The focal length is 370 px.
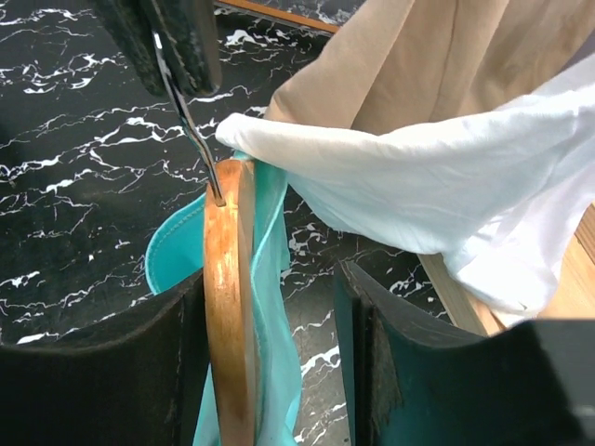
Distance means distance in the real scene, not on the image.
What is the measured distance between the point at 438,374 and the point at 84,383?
0.049 m

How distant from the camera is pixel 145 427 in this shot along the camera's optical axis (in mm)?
70

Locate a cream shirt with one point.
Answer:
[437, 166]

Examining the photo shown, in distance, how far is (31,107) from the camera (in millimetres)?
444

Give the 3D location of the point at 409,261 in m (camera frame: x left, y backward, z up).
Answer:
(-0.136, -0.448, -0.043)

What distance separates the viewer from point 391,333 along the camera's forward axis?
2.88 inches

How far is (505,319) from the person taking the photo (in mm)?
399

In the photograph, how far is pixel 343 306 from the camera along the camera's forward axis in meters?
0.119

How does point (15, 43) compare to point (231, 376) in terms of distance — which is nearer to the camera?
point (231, 376)

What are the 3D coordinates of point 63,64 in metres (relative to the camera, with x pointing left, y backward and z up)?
(0.304, -0.469, 0.210)

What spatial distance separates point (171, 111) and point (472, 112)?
1.164 ft

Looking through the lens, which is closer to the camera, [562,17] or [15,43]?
[562,17]

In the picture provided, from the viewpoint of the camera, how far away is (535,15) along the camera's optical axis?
1.022 ft

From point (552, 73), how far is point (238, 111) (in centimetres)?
39.9

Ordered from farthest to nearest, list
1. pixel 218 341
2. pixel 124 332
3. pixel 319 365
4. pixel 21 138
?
pixel 21 138 > pixel 319 365 > pixel 218 341 > pixel 124 332

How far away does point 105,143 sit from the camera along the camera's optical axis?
442mm

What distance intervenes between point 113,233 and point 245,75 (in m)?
0.271

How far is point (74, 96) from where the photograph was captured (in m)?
0.456

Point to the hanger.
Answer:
(231, 307)
